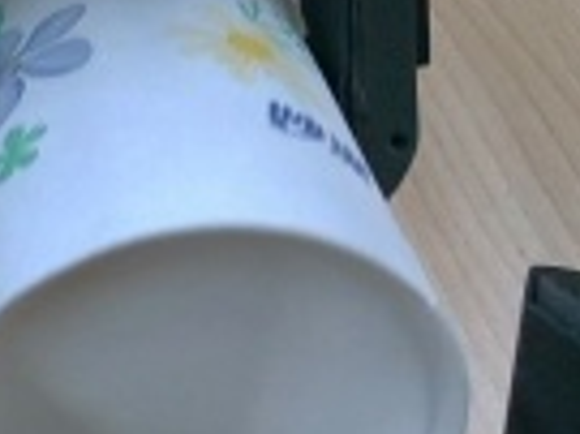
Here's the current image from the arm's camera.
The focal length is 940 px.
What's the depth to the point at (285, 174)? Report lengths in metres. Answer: 0.092 metres
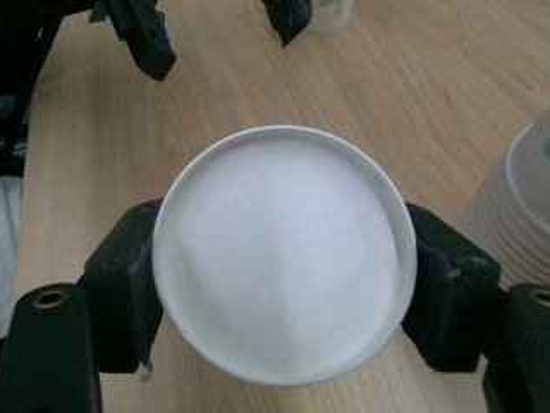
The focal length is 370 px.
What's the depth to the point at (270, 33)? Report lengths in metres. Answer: 0.372 metres
